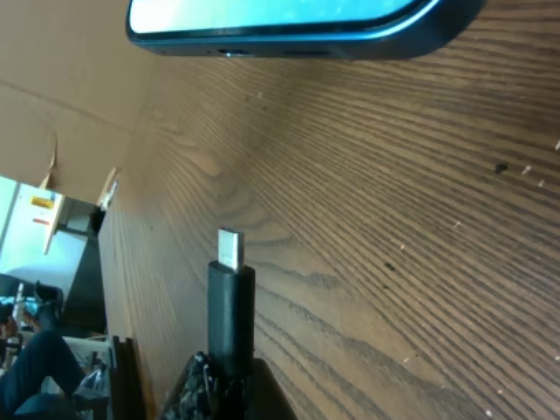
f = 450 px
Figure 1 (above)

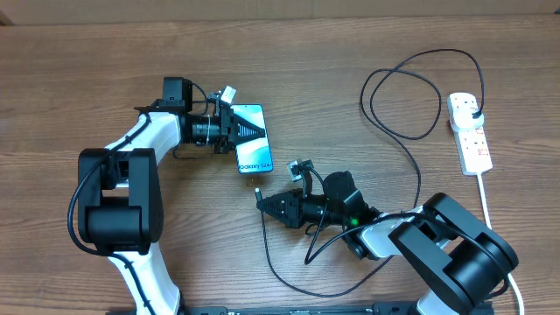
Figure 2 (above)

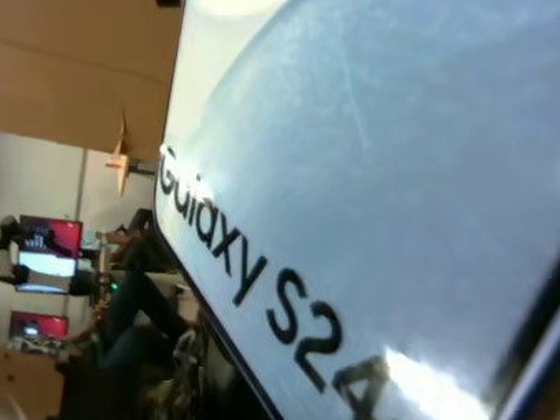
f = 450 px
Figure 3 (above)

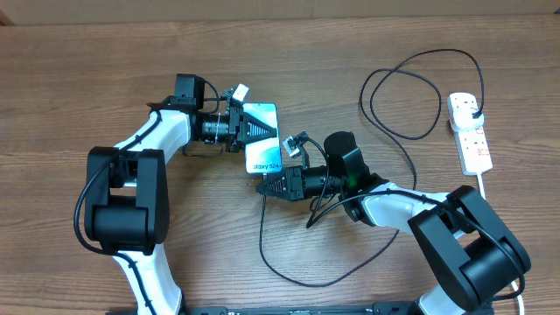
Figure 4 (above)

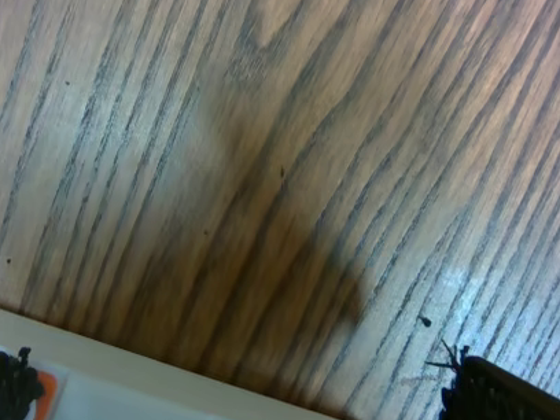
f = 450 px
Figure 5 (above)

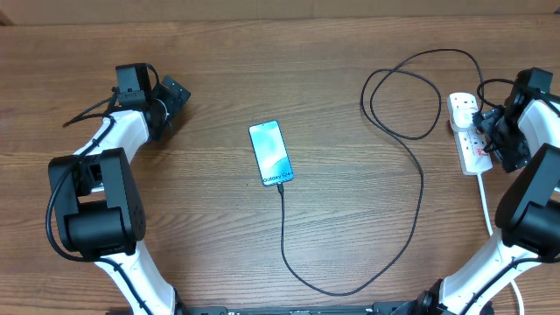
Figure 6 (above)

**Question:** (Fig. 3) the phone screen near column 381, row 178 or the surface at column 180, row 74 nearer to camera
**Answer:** The phone screen near column 381, row 178.

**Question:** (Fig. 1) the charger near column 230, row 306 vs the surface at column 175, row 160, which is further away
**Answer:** The surface at column 175, row 160.

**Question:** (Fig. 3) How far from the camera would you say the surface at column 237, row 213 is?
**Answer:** 6.0 cm.

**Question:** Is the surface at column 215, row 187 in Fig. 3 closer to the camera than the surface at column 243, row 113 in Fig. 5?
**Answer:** Yes.

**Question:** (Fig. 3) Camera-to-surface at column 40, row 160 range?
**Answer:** 333.1 cm.

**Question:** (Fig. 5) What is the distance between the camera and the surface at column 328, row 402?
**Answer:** 12.6 cm.

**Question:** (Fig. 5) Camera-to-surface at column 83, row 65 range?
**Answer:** 10.7 cm.

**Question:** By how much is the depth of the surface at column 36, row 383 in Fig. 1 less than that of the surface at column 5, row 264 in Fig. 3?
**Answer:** 33.7 cm.

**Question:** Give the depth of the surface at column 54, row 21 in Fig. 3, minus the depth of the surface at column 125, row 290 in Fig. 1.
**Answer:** 14.3 cm.

